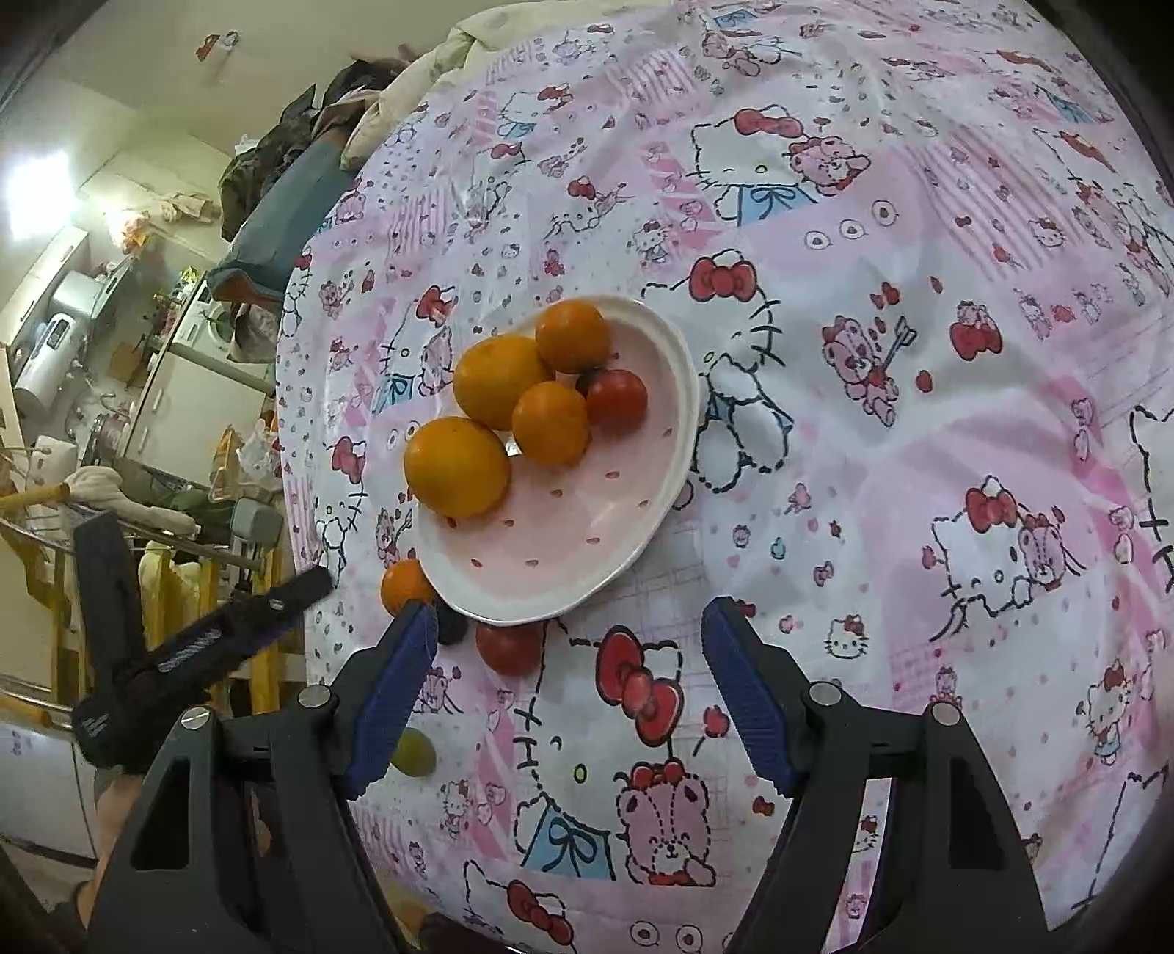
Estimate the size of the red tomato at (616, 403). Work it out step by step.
Actual span ≈ 3.4 cm
Endpoints: (616, 369), (616, 434)
Span in pixels = 434 - 369 = 65 px
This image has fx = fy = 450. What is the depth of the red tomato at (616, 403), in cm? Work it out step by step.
Depth = focal length * actual span / span in pixels = 450 * 3.4 / 65 = 23.5 cm
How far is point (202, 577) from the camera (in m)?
1.261
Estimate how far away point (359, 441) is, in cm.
36.7
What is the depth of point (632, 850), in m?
0.149
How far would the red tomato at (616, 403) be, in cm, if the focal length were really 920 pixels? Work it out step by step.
Depth = focal length * actual span / span in pixels = 920 * 3.4 / 65 = 48.1 cm
